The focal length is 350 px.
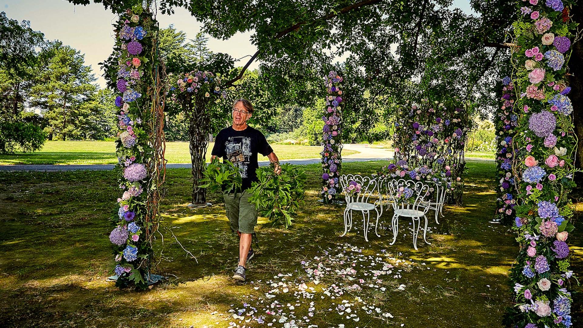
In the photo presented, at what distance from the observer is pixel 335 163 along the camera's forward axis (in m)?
8.98

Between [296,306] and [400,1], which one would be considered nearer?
[296,306]

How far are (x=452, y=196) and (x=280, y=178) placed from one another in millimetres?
7185

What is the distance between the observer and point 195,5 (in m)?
8.97

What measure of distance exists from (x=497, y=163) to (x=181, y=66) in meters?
7.77

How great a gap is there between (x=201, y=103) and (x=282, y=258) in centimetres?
488

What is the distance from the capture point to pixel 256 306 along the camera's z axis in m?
3.60

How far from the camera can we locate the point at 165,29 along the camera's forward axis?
48906 mm

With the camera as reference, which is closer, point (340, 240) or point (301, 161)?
point (340, 240)

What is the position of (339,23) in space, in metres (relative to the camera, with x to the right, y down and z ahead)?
(1.40, -4.07, 10.30)

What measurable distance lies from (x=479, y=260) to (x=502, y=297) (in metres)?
1.31

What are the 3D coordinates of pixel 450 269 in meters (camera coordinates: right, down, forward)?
(2.18, 1.44, 4.85)

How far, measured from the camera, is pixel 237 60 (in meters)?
9.24

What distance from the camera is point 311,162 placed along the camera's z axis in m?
22.0

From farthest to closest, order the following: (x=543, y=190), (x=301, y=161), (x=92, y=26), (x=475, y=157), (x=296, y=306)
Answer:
(x=475, y=157) > (x=301, y=161) > (x=92, y=26) > (x=296, y=306) > (x=543, y=190)

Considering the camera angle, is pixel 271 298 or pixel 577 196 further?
pixel 577 196

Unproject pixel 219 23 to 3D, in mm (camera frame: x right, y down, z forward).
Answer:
(-2328, -4524, 11445)

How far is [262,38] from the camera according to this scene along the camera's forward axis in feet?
27.5

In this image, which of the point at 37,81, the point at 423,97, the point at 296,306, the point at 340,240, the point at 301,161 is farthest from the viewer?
the point at 37,81

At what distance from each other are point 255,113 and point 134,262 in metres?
7.33

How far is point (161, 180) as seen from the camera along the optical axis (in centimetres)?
429

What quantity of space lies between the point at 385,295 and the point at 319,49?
1133 centimetres

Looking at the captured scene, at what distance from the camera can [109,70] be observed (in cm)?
390
